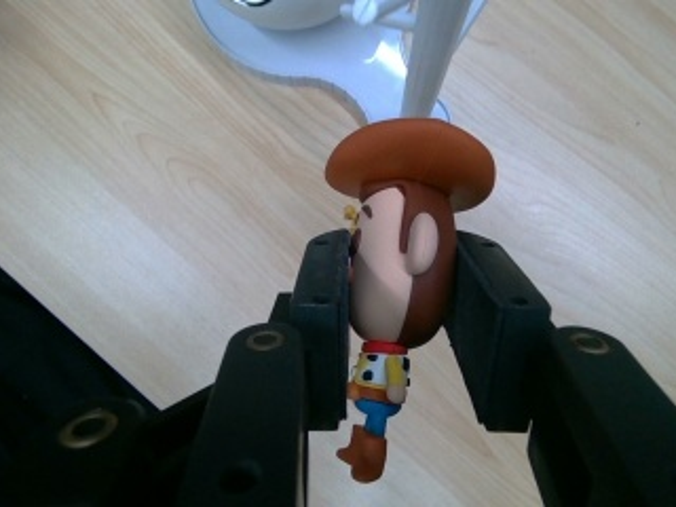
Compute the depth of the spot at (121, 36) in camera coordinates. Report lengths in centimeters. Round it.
35 centimeters
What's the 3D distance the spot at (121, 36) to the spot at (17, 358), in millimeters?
275 millimeters
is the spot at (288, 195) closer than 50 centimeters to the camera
yes
